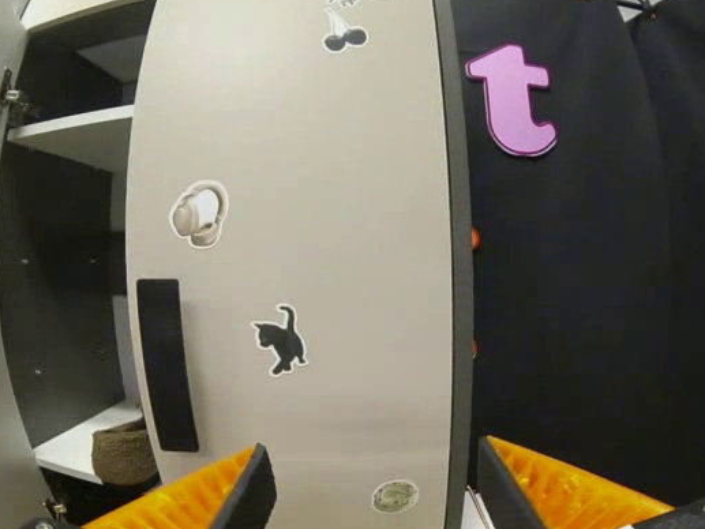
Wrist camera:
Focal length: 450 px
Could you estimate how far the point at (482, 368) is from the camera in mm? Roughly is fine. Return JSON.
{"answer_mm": 797}

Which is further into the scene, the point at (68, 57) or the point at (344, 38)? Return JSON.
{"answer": "point at (68, 57)"}

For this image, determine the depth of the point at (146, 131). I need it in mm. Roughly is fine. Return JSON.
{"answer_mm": 323}

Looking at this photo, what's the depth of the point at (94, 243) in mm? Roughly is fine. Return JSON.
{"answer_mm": 611}

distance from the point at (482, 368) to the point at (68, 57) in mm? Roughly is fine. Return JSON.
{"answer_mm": 932}

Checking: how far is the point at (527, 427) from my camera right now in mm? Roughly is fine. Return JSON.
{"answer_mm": 791}

